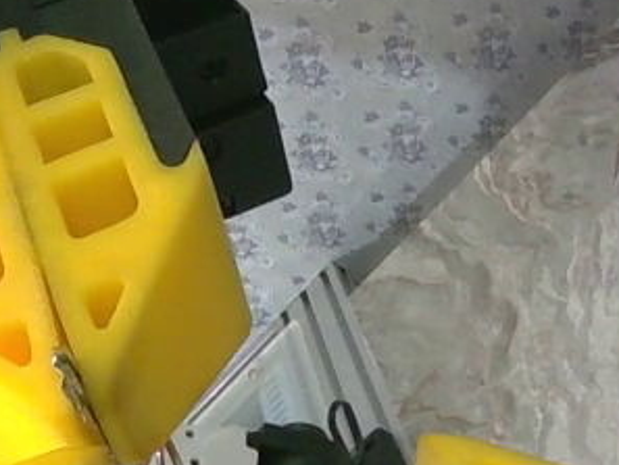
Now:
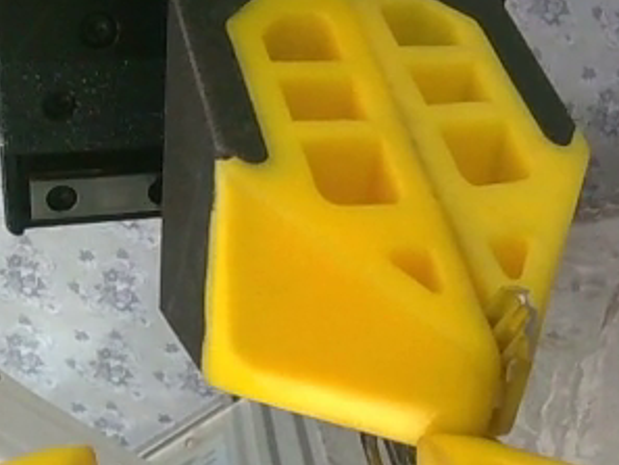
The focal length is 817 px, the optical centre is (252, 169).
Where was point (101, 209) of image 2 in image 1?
moved
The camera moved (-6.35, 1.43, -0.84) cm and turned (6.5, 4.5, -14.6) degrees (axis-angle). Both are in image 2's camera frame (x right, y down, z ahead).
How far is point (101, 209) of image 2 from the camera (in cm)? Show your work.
Match in image 1: it moved, so can't triangulate
Depth by eye ~ 16.2 cm
